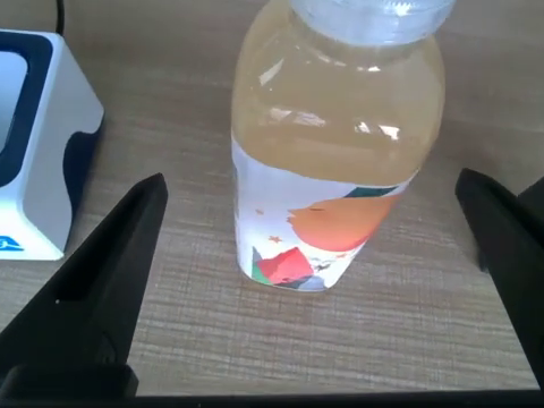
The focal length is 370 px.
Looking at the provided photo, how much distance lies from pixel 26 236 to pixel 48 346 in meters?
0.146

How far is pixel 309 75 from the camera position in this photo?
9.9cm

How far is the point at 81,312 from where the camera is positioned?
7.5 centimetres

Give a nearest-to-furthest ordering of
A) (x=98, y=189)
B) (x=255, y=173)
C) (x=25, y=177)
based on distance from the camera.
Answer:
(x=255, y=173)
(x=25, y=177)
(x=98, y=189)

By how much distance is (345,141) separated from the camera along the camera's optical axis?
0.106 metres

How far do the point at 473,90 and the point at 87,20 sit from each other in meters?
0.327

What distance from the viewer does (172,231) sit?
0.226 m

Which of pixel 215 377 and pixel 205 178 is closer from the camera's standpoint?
pixel 215 377

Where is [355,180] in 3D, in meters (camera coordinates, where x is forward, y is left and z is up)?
(0.116, -0.026, 0.007)

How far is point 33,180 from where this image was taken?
7.18 inches

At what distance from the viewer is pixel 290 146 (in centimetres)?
11.0

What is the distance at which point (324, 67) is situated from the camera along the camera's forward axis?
9.7 centimetres

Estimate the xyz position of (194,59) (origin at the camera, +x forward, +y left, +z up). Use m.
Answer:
(0.292, 0.061, 0.115)

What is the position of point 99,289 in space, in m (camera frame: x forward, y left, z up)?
(0.081, 0.038, -0.019)

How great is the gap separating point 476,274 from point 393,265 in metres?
0.055

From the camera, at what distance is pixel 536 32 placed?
0.353 m

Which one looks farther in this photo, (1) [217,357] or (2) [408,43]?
(1) [217,357]

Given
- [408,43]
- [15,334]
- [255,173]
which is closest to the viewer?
[15,334]

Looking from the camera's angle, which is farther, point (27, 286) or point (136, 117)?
point (136, 117)

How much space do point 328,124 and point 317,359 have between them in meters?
0.147

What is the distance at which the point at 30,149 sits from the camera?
0.599 feet

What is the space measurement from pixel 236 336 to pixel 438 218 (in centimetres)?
15.5

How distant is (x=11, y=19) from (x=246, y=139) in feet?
0.970
